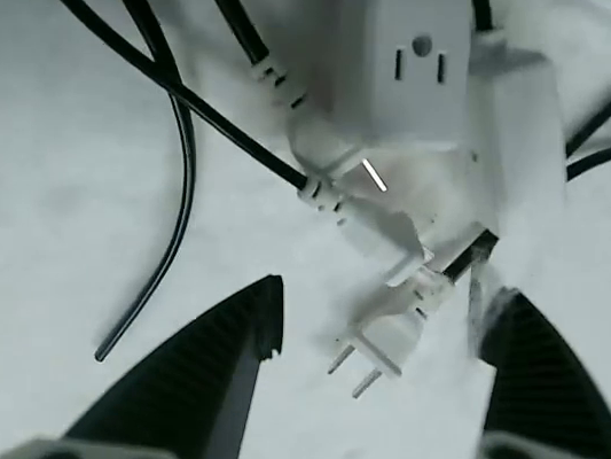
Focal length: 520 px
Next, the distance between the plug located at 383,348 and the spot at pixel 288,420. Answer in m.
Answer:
0.051 m.
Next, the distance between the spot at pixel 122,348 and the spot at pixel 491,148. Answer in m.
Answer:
0.130 m.
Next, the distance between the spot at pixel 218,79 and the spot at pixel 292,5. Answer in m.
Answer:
0.028 m.
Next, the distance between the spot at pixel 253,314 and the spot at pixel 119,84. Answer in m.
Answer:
0.071 m.
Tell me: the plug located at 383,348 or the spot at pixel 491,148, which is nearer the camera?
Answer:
The spot at pixel 491,148.
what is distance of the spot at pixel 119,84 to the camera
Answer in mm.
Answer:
136 mm.
